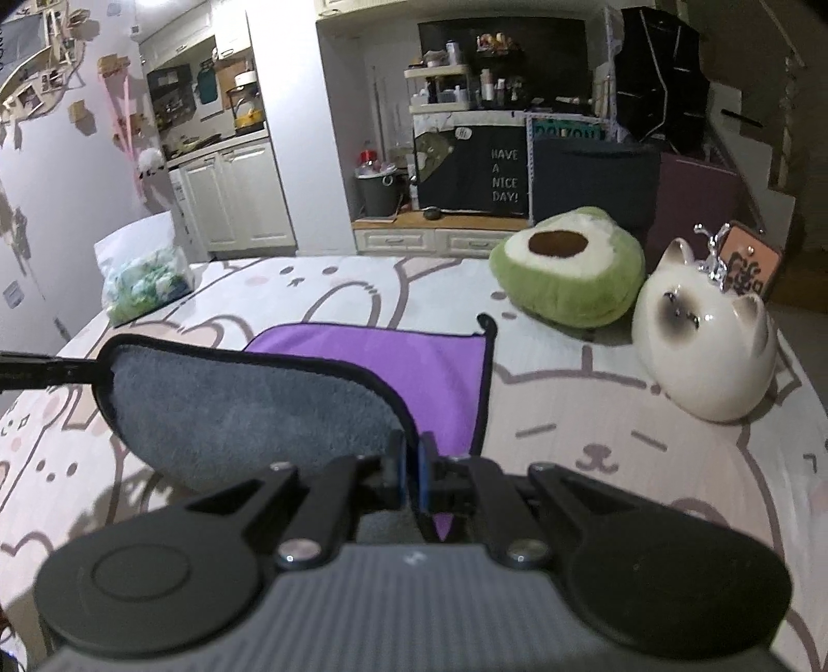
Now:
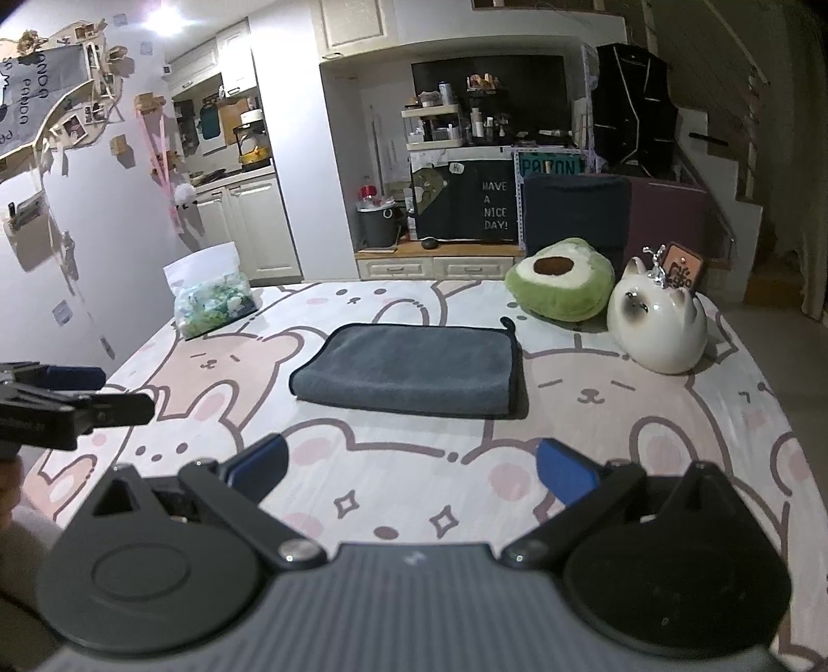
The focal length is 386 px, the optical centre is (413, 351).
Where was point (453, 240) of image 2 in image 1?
[457, 211]
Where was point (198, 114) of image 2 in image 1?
[195, 78]
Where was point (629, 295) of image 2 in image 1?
[670, 296]
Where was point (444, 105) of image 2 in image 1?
[451, 65]
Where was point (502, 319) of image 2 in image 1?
[480, 317]
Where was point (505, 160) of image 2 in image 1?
[517, 126]
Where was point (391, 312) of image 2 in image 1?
[335, 299]
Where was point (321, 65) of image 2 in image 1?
[318, 23]
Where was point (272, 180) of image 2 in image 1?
[266, 145]
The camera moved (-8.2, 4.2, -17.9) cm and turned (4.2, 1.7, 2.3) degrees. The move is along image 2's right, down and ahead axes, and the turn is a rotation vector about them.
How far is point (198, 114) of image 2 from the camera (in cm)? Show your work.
In image 1: (195, 78)
Lens distortion: too large to triangulate
Depth by eye ≈ 244.9 cm
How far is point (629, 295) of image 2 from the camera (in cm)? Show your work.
In image 1: (670, 296)
Lens distortion: too large to triangulate
Depth by eye ≈ 47.8 cm
